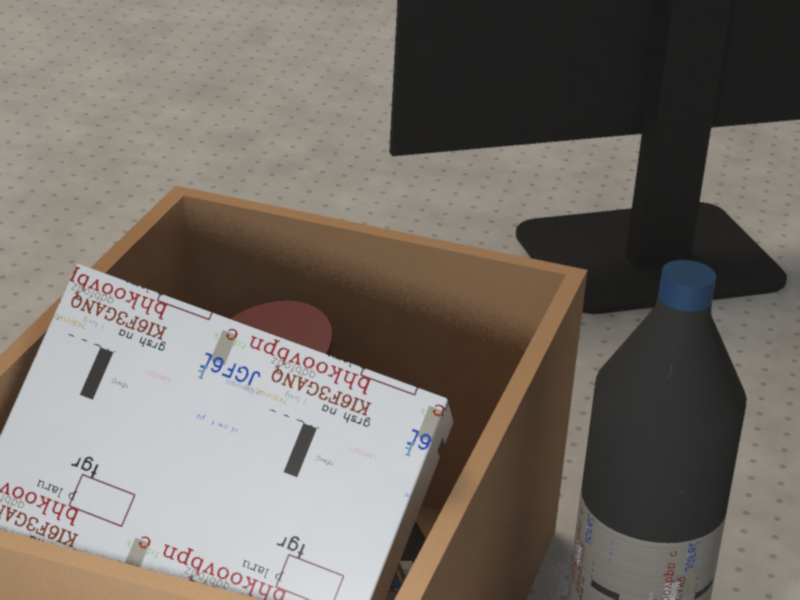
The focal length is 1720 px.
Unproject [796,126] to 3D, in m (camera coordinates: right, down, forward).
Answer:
(0.438, -0.192, 1.899)

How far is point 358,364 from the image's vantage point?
4.024 ft

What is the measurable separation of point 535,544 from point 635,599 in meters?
0.159

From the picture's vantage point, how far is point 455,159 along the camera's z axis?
1.783 meters

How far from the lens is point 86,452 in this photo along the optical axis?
924 millimetres

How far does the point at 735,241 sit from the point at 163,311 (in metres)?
0.831

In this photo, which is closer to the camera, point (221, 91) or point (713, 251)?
point (713, 251)

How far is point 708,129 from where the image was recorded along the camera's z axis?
60.10 inches

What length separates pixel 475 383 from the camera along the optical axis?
1.202m

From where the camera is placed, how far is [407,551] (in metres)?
1.209

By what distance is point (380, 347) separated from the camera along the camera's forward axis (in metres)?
1.213

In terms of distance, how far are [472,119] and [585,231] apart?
0.710 feet

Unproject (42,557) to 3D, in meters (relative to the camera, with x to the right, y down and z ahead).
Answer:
(-0.179, 0.129, 0.861)

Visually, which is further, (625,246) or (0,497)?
(625,246)

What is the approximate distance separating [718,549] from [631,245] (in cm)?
58.7

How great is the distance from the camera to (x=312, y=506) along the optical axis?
90.7cm

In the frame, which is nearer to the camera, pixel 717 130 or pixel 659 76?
pixel 659 76

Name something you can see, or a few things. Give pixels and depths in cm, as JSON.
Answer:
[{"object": "monitor", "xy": [601, 92], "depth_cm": 150.5}]
